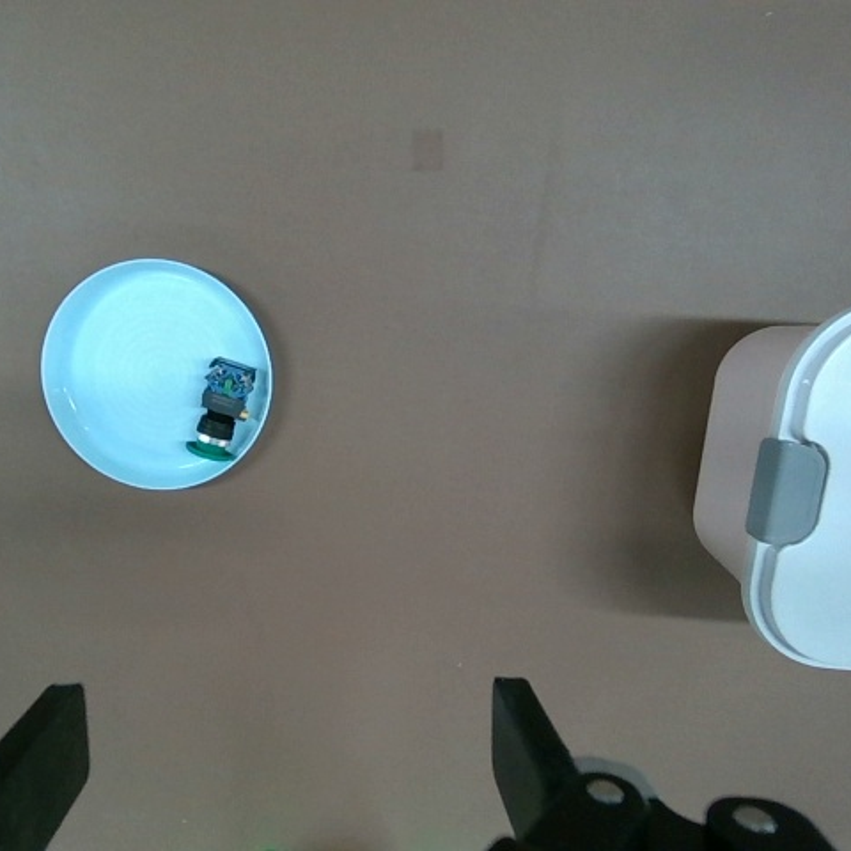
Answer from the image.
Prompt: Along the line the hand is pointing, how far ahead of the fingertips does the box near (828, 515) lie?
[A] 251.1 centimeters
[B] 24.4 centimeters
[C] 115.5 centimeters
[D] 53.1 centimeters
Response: [B] 24.4 centimeters

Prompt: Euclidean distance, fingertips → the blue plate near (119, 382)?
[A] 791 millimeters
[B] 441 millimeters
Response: [B] 441 millimeters

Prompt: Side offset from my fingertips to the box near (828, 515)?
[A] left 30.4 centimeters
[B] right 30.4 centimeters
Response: [B] right 30.4 centimeters

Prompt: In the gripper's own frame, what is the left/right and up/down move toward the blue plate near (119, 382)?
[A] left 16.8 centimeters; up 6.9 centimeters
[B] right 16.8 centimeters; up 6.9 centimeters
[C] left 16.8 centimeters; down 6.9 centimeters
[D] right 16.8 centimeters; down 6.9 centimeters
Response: [A] left 16.8 centimeters; up 6.9 centimeters

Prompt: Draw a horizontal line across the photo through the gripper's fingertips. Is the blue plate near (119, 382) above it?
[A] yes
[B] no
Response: [A] yes

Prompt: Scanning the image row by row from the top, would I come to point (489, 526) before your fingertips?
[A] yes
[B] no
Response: [A] yes

